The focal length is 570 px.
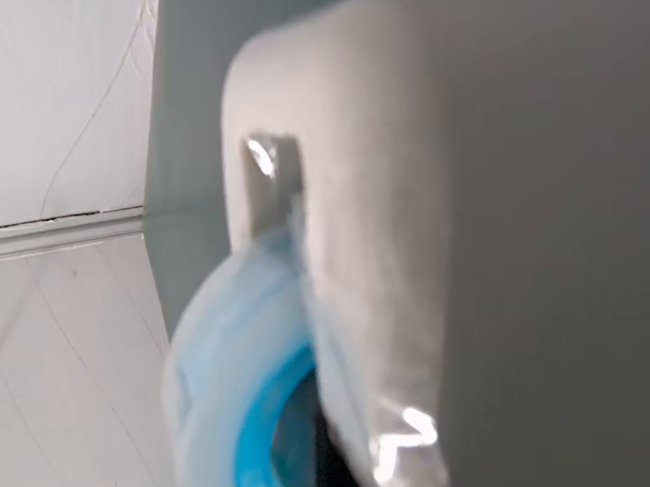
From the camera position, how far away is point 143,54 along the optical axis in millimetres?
488

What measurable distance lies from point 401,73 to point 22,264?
84.2cm

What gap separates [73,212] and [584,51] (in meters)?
0.815

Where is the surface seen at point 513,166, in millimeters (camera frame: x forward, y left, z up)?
(46, -15, 5)

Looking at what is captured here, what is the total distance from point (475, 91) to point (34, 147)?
626mm

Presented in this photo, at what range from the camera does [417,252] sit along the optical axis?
0.045 m

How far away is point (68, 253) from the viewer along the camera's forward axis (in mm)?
796

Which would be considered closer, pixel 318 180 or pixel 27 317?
pixel 318 180

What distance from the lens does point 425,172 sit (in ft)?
0.147

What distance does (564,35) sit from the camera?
48mm

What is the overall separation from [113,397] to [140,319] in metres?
0.109

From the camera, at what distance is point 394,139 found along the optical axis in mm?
45

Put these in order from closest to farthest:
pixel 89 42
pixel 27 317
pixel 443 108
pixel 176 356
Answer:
1. pixel 443 108
2. pixel 176 356
3. pixel 89 42
4. pixel 27 317

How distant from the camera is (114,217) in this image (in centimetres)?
81.2

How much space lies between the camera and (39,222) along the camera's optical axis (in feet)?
2.538

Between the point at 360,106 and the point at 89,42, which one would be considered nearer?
the point at 360,106

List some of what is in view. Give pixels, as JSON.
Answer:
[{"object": "tape roll", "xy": [268, 437]}]

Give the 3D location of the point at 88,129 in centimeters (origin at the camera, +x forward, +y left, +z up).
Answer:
(58.1, 23.8, 10.6)
